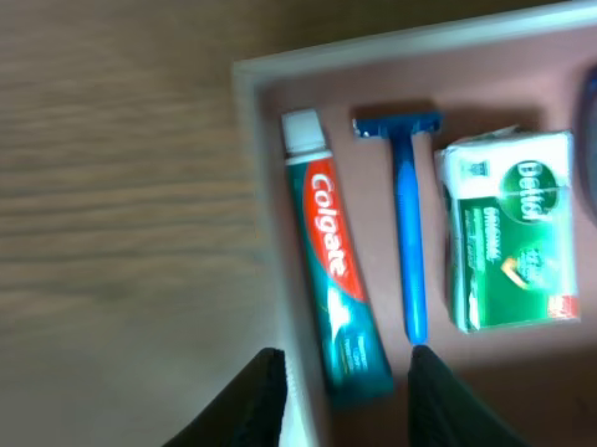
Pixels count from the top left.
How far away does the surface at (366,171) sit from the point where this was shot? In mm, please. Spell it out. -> one hundred ninety-eight millimetres
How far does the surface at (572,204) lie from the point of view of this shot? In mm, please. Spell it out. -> one hundred ninety-one millimetres
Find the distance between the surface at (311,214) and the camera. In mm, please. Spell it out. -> one hundred eighty-two millimetres
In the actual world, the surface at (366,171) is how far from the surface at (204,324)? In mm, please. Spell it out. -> one hundred fifteen millimetres
